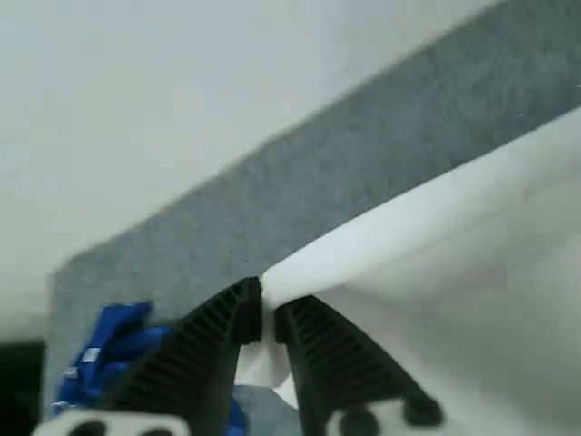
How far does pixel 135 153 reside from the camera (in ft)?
1.517

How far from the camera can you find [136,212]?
52.6 centimetres

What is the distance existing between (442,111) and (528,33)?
94 mm

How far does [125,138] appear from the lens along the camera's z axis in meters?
0.441

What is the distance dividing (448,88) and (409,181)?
9.2 centimetres

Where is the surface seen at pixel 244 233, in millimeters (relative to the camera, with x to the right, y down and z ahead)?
(-38, 19, 410)

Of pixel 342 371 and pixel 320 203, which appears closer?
pixel 342 371

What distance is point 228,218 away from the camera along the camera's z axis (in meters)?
0.426

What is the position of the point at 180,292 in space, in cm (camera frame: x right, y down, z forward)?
(-10.3, 7.9, 41.6)

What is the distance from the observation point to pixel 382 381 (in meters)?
0.086

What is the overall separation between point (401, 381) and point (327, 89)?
0.400 meters

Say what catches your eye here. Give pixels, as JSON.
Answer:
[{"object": "shirt", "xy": [435, 272]}]

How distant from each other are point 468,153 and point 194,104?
268 mm

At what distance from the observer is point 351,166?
1.258 feet

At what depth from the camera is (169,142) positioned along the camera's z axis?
46.0 cm

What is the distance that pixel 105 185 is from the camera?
487mm

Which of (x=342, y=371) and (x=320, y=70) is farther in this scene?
(x=320, y=70)
